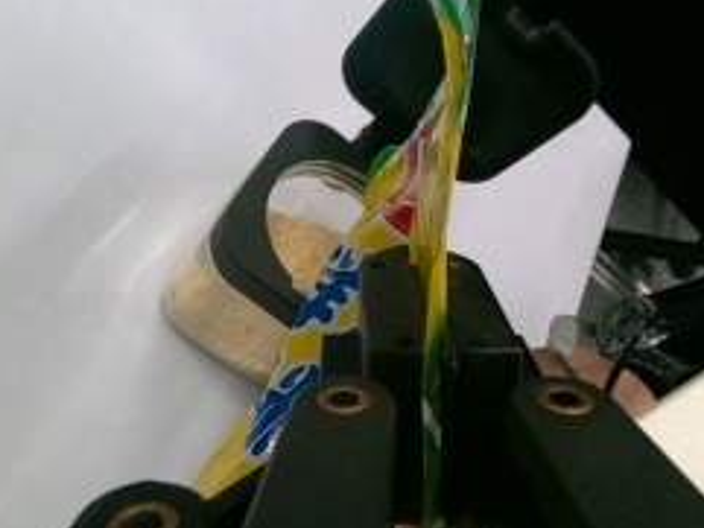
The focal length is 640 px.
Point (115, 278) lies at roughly 10 inches from the camera.
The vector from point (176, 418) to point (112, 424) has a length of 1 inch.
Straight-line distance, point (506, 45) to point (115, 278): 7 inches.
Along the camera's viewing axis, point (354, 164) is 10 inches out.
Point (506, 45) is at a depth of 8 inches.
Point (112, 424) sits 10 inches from the camera.
